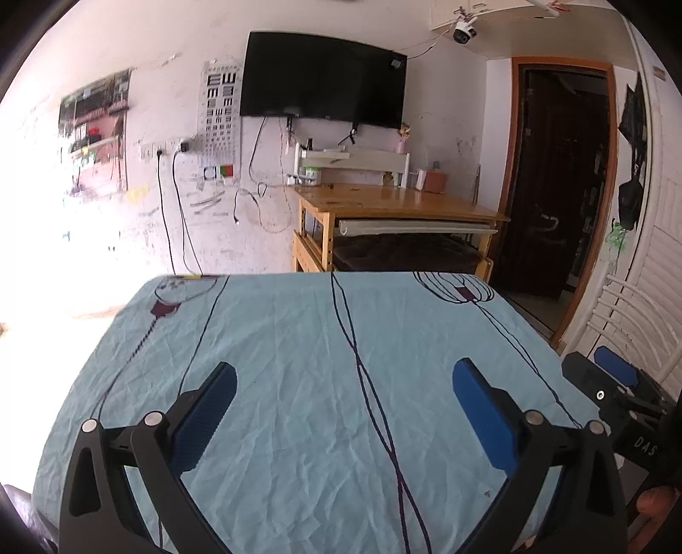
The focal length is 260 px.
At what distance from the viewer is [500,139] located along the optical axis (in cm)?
151.2

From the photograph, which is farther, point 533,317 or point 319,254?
point 533,317

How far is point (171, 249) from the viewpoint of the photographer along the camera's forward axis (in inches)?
51.18

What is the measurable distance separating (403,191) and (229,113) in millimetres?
1107

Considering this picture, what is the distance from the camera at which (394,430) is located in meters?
0.179

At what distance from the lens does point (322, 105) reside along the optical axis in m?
1.176

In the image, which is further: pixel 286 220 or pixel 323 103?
pixel 286 220

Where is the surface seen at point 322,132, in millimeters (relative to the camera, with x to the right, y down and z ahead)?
(-115, -915, 1311)

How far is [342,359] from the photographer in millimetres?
247

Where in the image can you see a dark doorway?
[559,179]

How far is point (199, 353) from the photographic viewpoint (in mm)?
231

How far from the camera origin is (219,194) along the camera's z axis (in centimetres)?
127.6

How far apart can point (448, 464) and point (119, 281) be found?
185.9 centimetres

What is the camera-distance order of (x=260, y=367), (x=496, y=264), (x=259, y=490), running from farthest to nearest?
(x=496, y=264) → (x=260, y=367) → (x=259, y=490)

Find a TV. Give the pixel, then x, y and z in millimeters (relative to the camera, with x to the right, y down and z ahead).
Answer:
(324, 81), at (-98, -1150, 1099)

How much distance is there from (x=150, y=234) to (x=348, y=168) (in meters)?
1.259

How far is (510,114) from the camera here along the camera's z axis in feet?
4.403

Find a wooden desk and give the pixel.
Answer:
[397,200]

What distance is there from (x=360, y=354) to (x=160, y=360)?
0.207 metres

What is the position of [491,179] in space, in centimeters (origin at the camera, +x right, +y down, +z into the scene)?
(119.9, -89.3, 172.0)

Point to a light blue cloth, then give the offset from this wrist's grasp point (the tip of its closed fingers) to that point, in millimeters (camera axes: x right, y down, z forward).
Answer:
(299, 362), offset (-40, 33, 106)
